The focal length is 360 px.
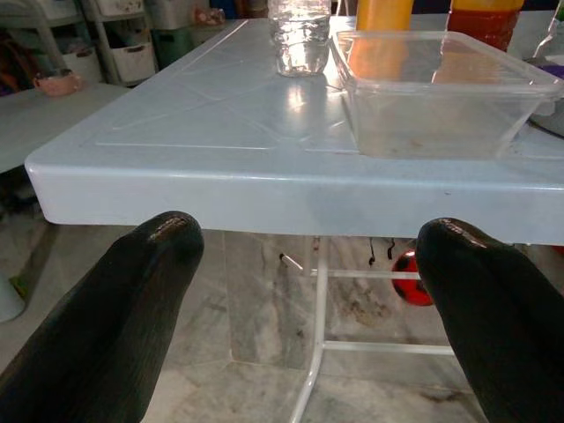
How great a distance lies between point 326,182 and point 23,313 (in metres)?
1.152

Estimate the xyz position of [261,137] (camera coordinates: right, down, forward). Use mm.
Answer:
(-16, -50, 249)

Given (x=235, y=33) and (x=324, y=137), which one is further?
(x=235, y=33)

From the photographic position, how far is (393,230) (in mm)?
208

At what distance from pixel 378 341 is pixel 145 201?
0.856m

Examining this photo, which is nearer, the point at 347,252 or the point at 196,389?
the point at 196,389

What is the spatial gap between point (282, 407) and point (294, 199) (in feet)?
2.550

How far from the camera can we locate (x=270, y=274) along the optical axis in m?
1.143

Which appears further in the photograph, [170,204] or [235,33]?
[235,33]

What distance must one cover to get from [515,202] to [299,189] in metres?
0.118

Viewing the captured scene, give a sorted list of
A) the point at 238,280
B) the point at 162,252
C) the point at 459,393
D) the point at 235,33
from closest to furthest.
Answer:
1. the point at 162,252
2. the point at 235,33
3. the point at 459,393
4. the point at 238,280

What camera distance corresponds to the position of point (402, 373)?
0.885 m

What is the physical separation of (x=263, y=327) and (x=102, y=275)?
3.182ft

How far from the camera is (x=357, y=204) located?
0.202 meters

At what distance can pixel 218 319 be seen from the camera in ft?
3.294

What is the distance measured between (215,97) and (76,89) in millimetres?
1189

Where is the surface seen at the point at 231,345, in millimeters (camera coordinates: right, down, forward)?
(-139, 359, 944)

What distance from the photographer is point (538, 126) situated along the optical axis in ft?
0.848

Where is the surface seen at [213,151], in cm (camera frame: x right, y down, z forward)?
(-4.5, -3.8, 23.2)

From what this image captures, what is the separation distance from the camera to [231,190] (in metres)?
0.207

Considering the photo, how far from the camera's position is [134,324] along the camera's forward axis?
66 mm

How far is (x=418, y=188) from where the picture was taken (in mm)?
195

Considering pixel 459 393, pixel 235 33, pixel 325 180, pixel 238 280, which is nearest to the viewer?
pixel 325 180
